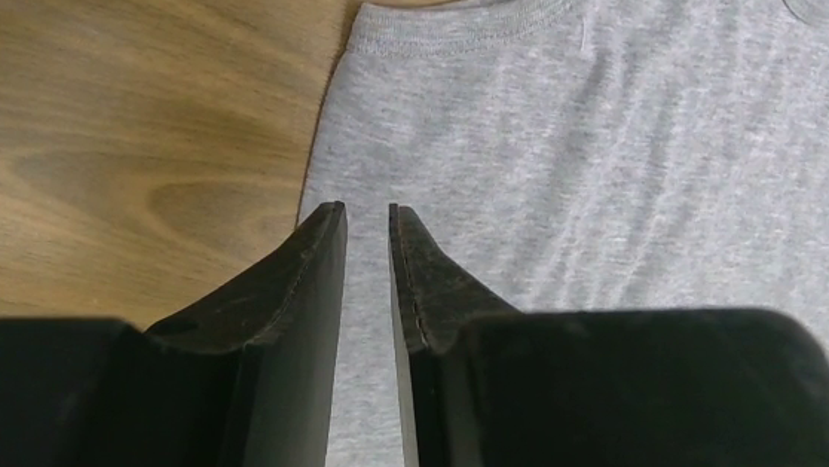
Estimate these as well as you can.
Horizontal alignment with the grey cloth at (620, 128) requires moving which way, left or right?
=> right
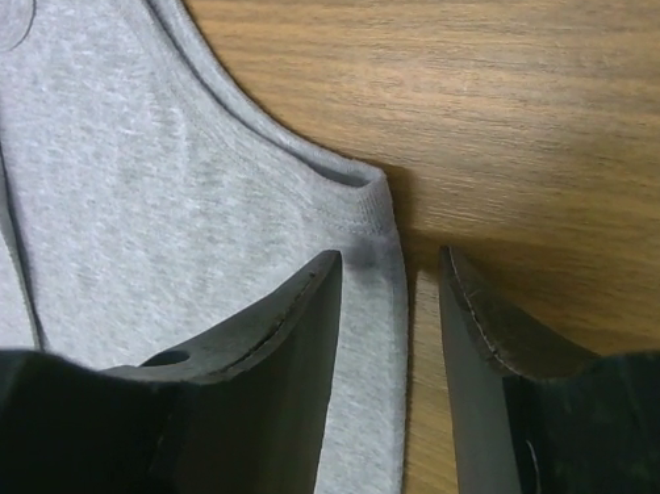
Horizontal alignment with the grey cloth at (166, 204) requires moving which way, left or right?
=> left
